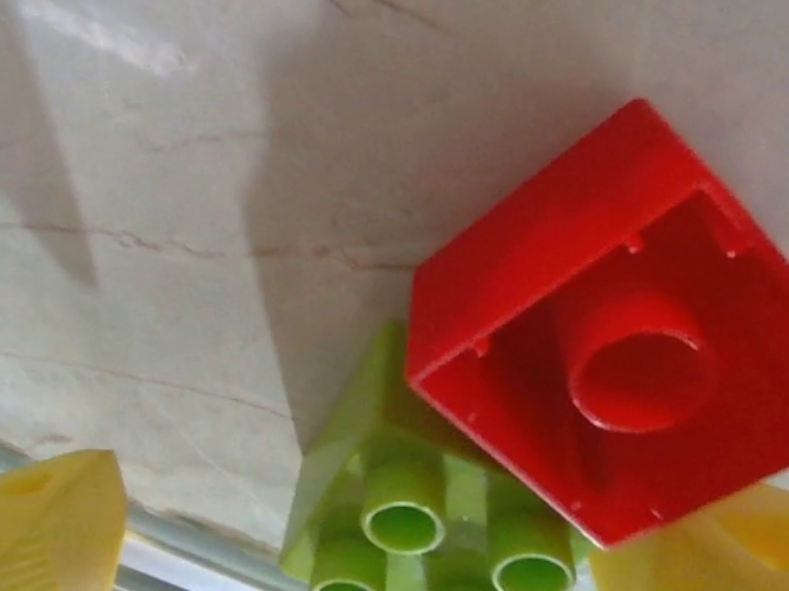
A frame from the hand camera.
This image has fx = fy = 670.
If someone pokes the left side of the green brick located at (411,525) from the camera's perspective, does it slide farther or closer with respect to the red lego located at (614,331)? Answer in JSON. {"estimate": "closer"}
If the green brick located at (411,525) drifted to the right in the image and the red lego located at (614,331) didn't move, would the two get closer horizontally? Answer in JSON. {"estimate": "yes"}
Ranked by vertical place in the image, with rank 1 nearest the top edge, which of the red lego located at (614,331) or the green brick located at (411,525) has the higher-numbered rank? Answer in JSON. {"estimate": "the green brick"}
